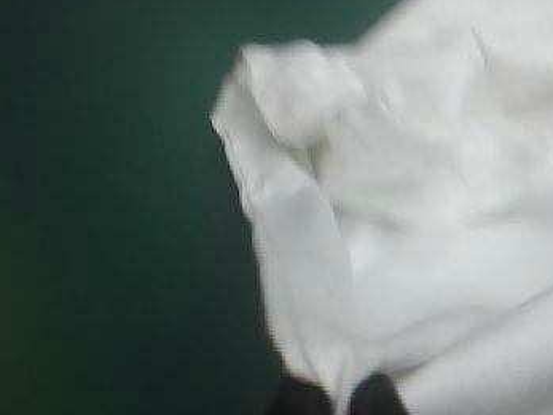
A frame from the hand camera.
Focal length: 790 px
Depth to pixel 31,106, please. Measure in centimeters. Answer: Approx. 46.1 centimeters
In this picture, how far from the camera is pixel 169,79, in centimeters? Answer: Approx. 45.5 centimeters
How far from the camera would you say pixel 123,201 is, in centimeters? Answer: Approx. 42.6 centimeters
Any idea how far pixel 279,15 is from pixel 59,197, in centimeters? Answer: Approx. 16.0 centimeters
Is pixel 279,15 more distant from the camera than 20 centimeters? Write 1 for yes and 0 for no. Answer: 1
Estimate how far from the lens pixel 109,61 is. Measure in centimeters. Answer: Approx. 46.6 centimeters
